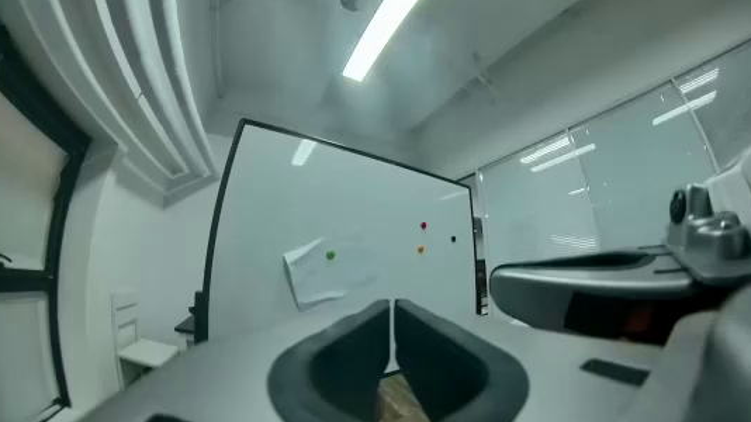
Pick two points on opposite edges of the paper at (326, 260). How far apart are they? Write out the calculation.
Physical size: about 21.0 cm
Edge pixels: (319, 238), (339, 297)
Size in pixels = sqrt((339 - 319)^2 + (297 - 238)^2) = 62 px
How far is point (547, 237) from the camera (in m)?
1.705
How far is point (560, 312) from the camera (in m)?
0.068
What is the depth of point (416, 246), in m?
0.901
